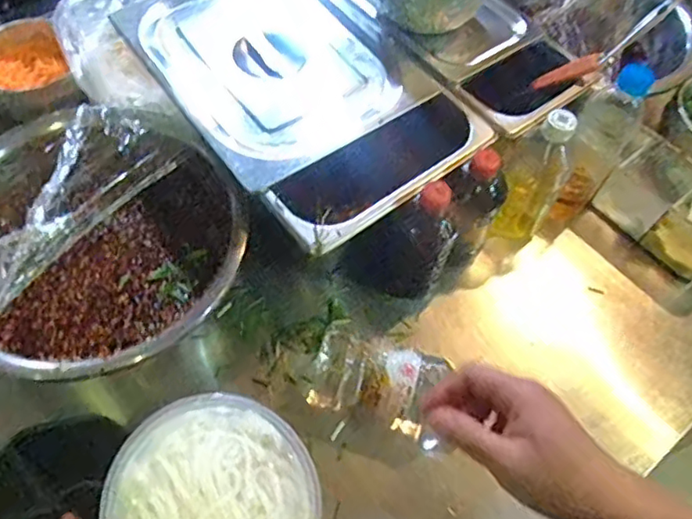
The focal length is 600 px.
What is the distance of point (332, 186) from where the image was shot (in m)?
0.681

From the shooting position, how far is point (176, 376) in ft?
2.499

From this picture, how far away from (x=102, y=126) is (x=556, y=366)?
22.48 inches

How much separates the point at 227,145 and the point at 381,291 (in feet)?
0.762

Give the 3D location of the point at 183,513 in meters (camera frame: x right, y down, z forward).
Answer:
(-0.126, 0.194, 0.477)

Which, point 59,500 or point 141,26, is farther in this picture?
point 141,26

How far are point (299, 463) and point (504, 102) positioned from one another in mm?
608

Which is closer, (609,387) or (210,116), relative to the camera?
(210,116)

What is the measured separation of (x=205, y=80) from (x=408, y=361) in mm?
377

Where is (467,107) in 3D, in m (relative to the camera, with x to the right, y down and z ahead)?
(0.136, -0.172, 0.671)

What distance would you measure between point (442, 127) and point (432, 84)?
0.071 meters

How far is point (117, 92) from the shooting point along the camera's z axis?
82.6cm

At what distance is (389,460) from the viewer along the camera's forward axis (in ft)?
2.000

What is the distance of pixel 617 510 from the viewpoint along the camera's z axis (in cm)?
40.3

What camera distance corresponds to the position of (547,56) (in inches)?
29.78

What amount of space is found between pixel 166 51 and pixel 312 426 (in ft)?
1.459

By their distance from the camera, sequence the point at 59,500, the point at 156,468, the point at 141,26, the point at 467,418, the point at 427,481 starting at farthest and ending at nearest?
the point at 141,26 > the point at 427,481 > the point at 59,500 > the point at 156,468 > the point at 467,418

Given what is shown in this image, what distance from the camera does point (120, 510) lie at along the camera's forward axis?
0.476 m

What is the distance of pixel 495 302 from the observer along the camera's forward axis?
70.6cm

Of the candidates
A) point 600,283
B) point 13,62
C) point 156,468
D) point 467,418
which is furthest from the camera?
point 13,62

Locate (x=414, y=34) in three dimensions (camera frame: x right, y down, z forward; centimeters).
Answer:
(8.1, -27.0, 70.4)

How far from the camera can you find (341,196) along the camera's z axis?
2.250 ft

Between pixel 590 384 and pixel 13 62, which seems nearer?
pixel 590 384
